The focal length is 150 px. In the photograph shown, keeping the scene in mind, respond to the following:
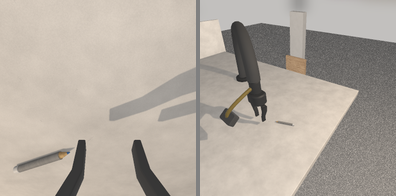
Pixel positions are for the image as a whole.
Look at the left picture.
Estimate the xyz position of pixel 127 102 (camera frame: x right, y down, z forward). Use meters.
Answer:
(0.027, 0.004, 0.138)

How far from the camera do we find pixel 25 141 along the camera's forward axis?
177 mm

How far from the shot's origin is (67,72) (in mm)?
120

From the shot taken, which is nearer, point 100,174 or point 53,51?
point 53,51

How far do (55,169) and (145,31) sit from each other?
211mm

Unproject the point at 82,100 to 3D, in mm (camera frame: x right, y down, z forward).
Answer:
(-13, 2, 137)

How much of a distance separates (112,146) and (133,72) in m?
0.101

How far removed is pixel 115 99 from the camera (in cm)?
13.6

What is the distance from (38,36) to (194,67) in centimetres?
11.6

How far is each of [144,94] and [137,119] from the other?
3.3 cm

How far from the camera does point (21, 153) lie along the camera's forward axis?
19.4 centimetres

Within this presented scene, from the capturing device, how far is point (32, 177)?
9.28 inches

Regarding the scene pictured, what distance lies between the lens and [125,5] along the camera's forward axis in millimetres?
90

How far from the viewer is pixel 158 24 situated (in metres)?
0.096

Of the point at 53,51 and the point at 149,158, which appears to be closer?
the point at 53,51

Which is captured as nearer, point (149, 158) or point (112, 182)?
point (149, 158)

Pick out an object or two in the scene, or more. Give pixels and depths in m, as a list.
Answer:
- pen (40, 162): 0.191 m

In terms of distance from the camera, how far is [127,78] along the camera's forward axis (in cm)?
12.2
